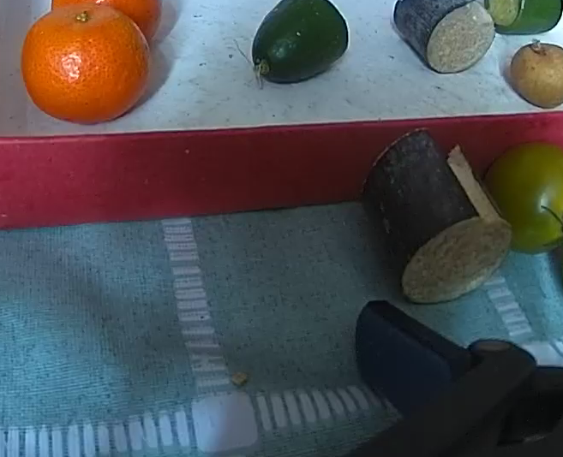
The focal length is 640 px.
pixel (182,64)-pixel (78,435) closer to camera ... pixel (78,435)
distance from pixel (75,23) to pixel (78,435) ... 13 centimetres
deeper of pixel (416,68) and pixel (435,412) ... pixel (416,68)
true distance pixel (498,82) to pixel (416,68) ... 4 centimetres
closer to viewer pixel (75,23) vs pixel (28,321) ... pixel (28,321)
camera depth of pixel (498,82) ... 27 centimetres
